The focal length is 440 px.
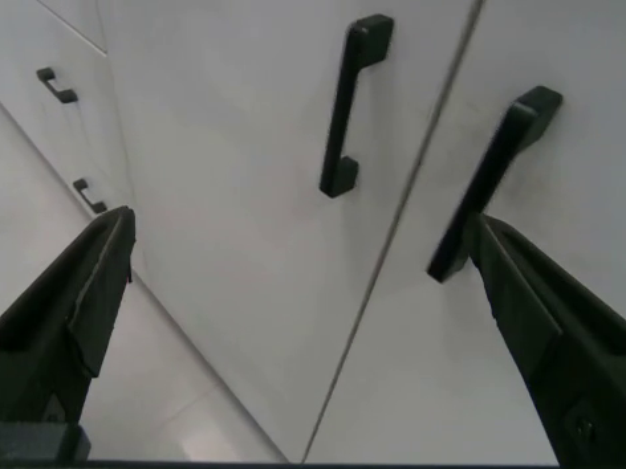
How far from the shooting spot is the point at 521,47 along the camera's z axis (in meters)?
0.17

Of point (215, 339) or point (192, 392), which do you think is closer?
point (215, 339)

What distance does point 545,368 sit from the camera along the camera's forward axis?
0.09m

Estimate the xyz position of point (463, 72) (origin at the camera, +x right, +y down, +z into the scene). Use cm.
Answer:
(6.5, -7.1, 19.6)

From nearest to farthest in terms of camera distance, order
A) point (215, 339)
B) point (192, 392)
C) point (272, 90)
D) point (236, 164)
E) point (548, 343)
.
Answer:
point (548, 343) → point (272, 90) → point (236, 164) → point (215, 339) → point (192, 392)

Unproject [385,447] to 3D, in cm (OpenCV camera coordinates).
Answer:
(6.1, 18.3, 37.9)

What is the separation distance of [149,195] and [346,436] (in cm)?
37.7

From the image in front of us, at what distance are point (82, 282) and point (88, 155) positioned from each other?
0.71 metres

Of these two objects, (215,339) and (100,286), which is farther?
(215,339)

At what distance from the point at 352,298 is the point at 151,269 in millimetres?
469

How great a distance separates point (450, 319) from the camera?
0.864ft

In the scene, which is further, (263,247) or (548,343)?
(263,247)

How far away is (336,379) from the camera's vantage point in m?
0.39

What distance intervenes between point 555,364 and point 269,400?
490 millimetres

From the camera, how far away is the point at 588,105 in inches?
6.62

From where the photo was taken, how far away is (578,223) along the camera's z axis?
0.619ft

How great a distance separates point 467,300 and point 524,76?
0.12 m

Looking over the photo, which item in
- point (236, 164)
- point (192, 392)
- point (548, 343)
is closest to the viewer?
point (548, 343)

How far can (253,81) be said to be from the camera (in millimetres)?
302

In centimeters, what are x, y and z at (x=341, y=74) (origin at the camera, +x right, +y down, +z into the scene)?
(1.3, -7.9, 21.4)

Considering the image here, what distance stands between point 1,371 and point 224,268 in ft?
1.33

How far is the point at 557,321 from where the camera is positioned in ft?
0.29

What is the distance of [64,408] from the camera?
7.8 centimetres
